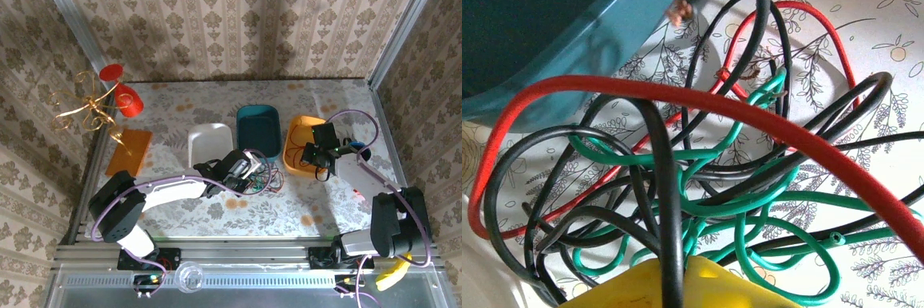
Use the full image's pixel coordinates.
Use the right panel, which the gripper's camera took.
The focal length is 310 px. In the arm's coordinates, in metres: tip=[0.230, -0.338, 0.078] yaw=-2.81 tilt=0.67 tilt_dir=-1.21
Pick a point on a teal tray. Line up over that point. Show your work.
Teal tray: at (534, 35)
Spot straight below the gripper: (680, 258)
Gap right in the picture: about -0.080 m
Gap up in the picture: about 0.122 m
Picture right, in the arm's axes = (cos(yaw), sin(yaw)) = (cos(-2.81), sin(-2.81)) = (-0.946, -0.326)
Picture up, in the arm's axes = (-sin(yaw), cos(yaw)) = (0.326, -0.946)
Move = gap right * picture right + gap up * picture up = -0.080 * (-0.946, -0.326) + 0.122 * (0.326, -0.946) = (0.115, -0.089) m
New position = tip + move = (0.230, -0.338) + (0.115, -0.089) = (0.345, -0.427) m
Distance to move = sqrt(0.115^2 + (-0.089)^2) = 0.145 m
Lined up already (within 0.02 m)? 0.145 >= 0.02, so no
